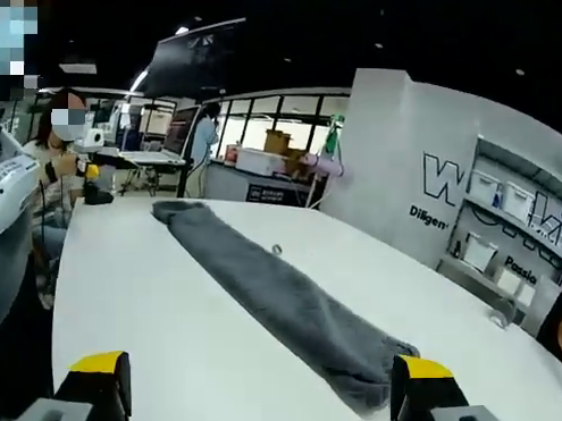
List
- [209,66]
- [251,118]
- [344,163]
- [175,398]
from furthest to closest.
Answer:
1. [251,118]
2. [344,163]
3. [209,66]
4. [175,398]

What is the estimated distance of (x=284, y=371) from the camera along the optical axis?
23.6 centimetres

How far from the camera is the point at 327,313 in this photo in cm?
34.7

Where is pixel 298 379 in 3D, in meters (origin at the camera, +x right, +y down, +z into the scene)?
(0.024, 0.195, 0.228)

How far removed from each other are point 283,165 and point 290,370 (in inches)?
113.08

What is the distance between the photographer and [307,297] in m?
0.376

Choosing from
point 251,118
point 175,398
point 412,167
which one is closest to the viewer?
point 175,398

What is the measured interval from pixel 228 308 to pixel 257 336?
0.222 feet

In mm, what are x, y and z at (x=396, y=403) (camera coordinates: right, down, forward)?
(52, 78, 67)

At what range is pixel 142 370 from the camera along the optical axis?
174mm

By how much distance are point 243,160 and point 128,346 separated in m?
2.522

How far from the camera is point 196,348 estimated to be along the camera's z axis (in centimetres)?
23.3

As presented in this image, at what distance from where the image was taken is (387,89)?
253.9 centimetres

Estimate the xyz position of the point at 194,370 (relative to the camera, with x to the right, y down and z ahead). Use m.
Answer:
(-0.090, 0.168, 0.201)

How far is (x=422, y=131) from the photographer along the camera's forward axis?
236.0 cm

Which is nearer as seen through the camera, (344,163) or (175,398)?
(175,398)

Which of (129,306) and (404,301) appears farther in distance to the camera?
(404,301)

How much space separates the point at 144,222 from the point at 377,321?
23.01 inches

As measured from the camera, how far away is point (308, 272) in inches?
20.81

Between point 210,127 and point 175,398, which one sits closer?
point 175,398

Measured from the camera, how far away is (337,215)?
305.7 centimetres

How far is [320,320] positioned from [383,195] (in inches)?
104.93

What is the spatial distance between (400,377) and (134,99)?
8.285 meters
